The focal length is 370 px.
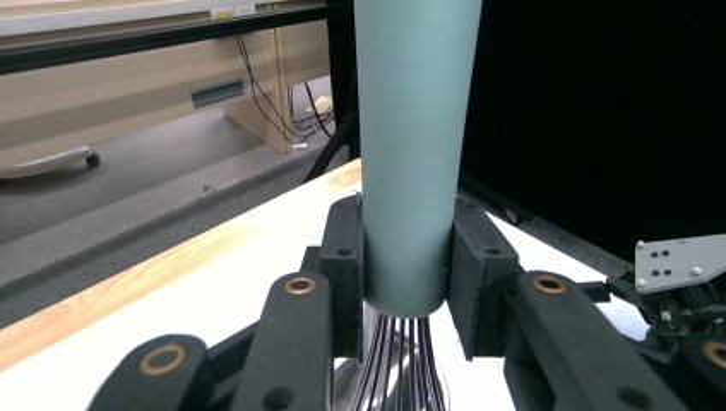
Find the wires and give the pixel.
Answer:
(403,367)

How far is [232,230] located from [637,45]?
2.523 feet

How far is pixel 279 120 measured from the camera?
1680 mm

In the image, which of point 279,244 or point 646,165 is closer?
point 279,244

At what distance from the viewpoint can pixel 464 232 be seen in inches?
3.47

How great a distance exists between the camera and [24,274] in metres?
1.186

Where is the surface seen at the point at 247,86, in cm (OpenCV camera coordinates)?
(-46.8, -48.2, 149.8)

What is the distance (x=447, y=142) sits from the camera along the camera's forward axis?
8.1 centimetres

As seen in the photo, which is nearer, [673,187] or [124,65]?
[673,187]

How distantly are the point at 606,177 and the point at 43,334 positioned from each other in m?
0.974

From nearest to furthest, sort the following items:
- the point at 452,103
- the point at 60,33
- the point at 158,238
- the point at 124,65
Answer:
the point at 452,103, the point at 60,33, the point at 124,65, the point at 158,238

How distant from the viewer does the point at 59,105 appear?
3.643ft

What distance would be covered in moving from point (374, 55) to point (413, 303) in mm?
60

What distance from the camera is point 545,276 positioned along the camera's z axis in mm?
73

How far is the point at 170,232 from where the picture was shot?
1.357 m

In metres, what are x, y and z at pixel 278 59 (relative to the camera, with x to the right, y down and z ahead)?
(-0.347, -0.599, 1.512)

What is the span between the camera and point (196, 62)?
51.83 inches

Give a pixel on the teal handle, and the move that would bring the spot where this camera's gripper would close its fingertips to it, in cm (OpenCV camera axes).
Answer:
(411, 154), offset (0.1, -1.8, -3.4)

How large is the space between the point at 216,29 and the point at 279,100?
58.2cm
